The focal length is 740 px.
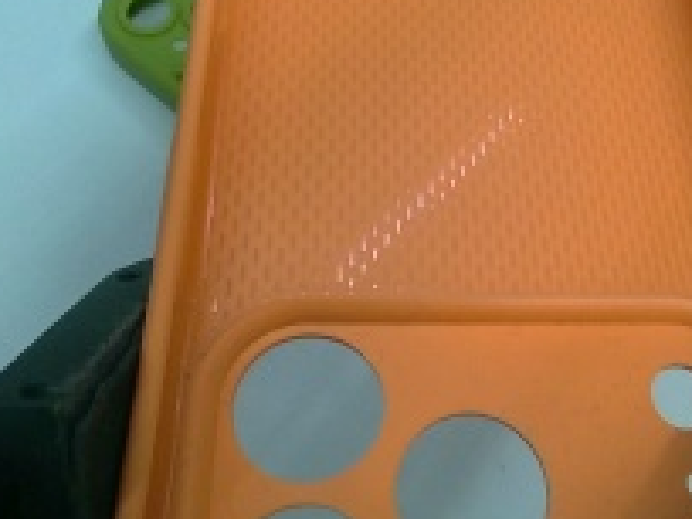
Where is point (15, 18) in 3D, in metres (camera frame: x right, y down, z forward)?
(-0.100, -0.074, 0.236)

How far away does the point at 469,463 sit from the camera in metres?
0.186

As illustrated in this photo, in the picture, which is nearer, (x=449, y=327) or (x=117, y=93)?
(x=449, y=327)

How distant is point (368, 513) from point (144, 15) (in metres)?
0.187

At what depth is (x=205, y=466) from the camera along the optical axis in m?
0.081

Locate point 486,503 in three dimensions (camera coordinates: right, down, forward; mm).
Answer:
(36, 61, 183)

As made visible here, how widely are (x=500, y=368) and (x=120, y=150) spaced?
0.538 feet

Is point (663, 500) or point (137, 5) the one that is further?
point (137, 5)

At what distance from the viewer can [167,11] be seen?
22.3 centimetres

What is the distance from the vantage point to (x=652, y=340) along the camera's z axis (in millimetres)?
85

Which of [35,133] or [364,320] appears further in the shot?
[35,133]

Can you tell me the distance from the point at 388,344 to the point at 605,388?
0.026m

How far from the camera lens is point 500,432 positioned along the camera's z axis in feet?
0.619

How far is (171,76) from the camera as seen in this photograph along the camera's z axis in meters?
0.214

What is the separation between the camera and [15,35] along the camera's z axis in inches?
9.19

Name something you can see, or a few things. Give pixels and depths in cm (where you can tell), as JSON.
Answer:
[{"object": "orange case", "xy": [463, 147]}, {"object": "green case", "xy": [147, 18], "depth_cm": 22.4}]

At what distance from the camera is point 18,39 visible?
23.3 centimetres

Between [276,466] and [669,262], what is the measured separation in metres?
0.124
